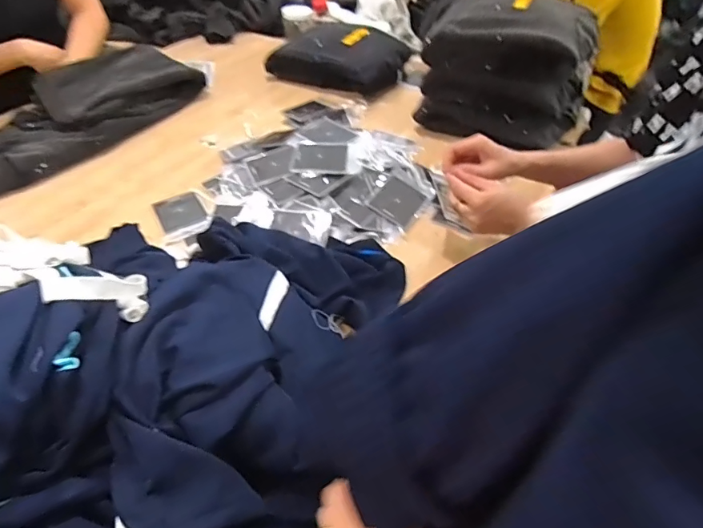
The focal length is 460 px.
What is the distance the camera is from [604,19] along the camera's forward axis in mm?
1181

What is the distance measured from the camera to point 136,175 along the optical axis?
90.1 centimetres

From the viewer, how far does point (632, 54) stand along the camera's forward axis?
1216mm

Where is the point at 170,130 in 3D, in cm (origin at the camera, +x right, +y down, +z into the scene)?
(-40.5, -29.6, 101.5)

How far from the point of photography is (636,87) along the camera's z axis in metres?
1.26

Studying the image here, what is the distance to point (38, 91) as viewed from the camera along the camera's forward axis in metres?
0.98

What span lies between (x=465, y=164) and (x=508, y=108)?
0.37 m

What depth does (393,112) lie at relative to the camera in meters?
1.11

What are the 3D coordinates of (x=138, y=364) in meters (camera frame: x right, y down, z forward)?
(-0.220, 0.103, 0.466)

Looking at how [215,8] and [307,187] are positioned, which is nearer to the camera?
[307,187]

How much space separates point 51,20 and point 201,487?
4.066ft

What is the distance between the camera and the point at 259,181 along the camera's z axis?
816 mm

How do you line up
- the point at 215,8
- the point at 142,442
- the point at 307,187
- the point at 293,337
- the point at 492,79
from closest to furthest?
the point at 142,442
the point at 293,337
the point at 307,187
the point at 492,79
the point at 215,8

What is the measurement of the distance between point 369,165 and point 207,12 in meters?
0.94

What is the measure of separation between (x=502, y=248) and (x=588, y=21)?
0.97m

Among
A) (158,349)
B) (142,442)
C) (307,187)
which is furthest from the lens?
(307,187)

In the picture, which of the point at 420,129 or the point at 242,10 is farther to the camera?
the point at 242,10

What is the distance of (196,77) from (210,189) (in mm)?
421

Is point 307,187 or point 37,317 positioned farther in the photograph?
point 307,187

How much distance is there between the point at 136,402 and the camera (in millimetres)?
439

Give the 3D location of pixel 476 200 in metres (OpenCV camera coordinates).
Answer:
(0.166, -0.084, 0.616)

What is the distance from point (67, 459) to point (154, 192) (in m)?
0.59

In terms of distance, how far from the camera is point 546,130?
3.140ft
